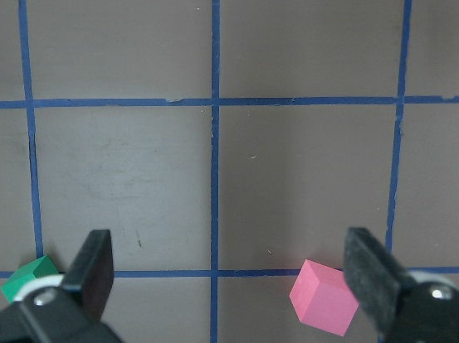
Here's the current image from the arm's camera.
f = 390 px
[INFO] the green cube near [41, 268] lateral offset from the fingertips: Left: 22.5 centimetres.
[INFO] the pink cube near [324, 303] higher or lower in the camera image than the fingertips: Lower.
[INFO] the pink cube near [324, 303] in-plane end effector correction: Right: 13.4 centimetres / down: 21.8 centimetres.
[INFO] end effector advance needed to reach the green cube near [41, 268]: 30.5 centimetres.
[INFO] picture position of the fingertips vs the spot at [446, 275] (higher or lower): Higher.
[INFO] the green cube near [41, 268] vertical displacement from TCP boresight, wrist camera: Down: 19.1 centimetres.
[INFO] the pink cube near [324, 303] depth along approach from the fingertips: 27.7 centimetres.
